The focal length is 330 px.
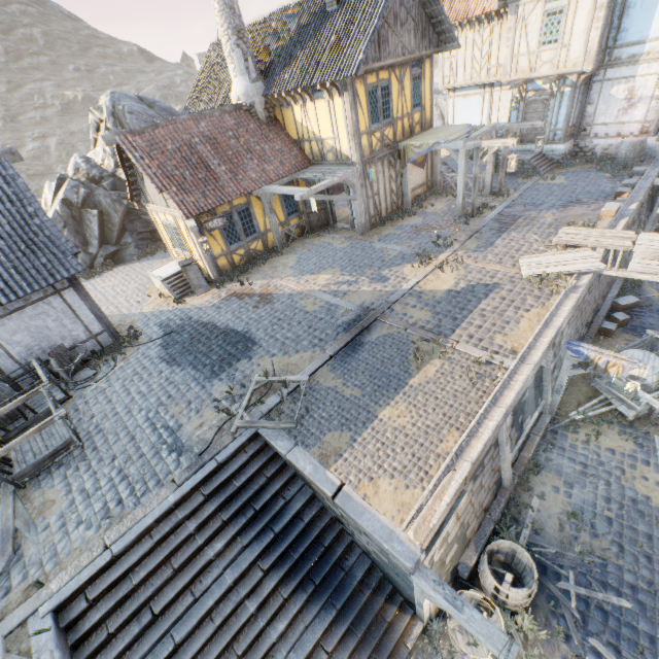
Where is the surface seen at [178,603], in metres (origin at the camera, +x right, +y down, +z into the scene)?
(-2.75, 5.00, 6.00)

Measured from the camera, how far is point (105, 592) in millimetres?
5809

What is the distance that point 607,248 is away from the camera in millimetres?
10273

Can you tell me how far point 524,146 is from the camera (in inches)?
712

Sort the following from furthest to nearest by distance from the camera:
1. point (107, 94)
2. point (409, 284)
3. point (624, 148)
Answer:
point (107, 94), point (624, 148), point (409, 284)

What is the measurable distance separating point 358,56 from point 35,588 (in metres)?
15.9

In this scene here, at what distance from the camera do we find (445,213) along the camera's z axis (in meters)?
15.3

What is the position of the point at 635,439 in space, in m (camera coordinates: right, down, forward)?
(8.40, 3.01, 9.03)

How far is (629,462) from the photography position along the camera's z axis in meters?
8.59

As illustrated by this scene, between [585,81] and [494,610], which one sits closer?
[494,610]

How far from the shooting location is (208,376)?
30.9 feet

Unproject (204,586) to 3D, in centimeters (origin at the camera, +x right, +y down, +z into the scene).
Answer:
(-233, 479, 614)

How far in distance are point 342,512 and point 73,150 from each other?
61556mm

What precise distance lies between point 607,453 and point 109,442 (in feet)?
42.5

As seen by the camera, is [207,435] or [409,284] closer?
[207,435]

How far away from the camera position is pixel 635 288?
1332 centimetres

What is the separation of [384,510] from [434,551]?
100cm

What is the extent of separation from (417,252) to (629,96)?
1308cm

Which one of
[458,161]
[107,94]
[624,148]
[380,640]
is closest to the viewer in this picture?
[380,640]

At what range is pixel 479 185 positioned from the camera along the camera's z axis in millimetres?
17328

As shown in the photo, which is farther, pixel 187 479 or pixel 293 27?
pixel 293 27

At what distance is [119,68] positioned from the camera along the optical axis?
7519cm

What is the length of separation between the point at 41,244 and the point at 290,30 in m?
13.1
